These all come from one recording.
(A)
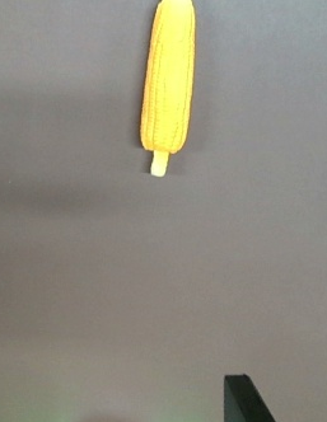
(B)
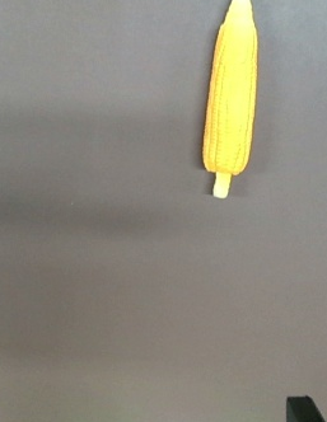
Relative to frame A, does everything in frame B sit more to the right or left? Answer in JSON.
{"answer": "right"}
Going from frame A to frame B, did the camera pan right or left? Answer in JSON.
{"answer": "left"}
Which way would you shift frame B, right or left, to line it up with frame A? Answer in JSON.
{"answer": "left"}
